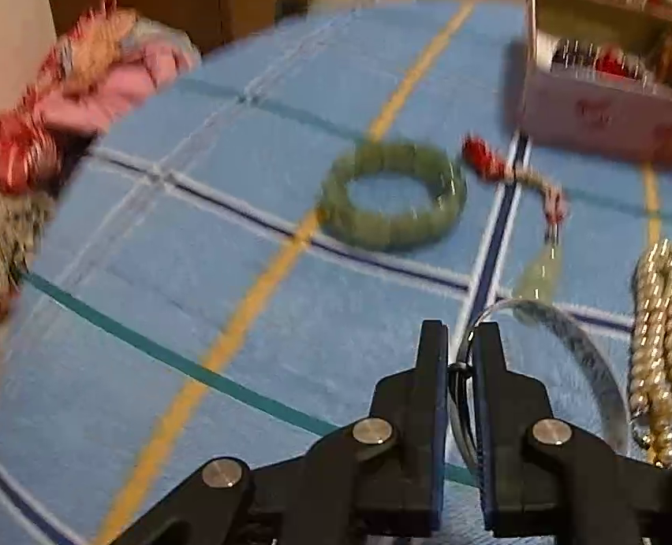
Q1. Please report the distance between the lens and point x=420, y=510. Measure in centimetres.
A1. around 7.0 centimetres

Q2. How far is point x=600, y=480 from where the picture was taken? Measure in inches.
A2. around 2.5 inches

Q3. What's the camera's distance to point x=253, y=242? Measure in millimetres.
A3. around 208 millimetres

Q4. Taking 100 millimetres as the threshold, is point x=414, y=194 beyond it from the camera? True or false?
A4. true

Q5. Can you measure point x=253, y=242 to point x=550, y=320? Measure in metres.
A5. around 0.128 metres

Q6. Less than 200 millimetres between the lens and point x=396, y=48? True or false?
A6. false

